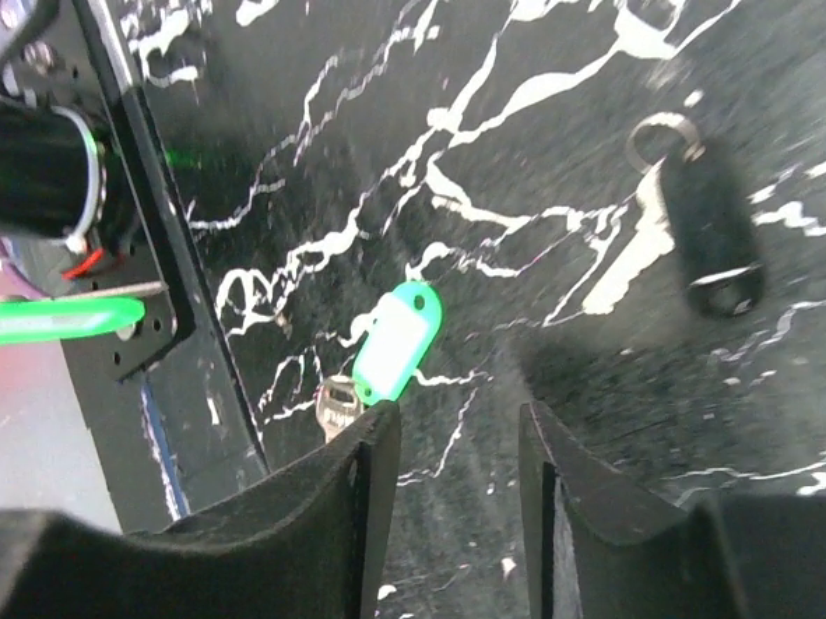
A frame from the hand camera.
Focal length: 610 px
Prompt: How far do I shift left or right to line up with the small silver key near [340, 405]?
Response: 4.8 centimetres to the left

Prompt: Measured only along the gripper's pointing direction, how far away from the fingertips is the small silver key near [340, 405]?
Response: approx. 4.8 centimetres

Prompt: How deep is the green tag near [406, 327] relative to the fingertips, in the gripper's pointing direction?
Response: approx. 5.7 centimetres

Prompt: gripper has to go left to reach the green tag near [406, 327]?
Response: yes

